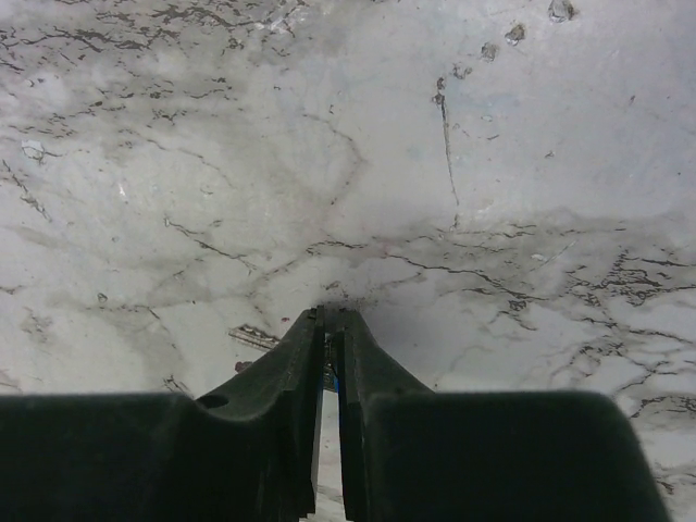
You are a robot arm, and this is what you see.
distance between the surface at x=294, y=450 and the surface at x=94, y=378: 14.0 cm
sensor-to-surface at x=175, y=353 distance: 16.9 cm
measured depth of the surface at x=308, y=320: 12.9 cm
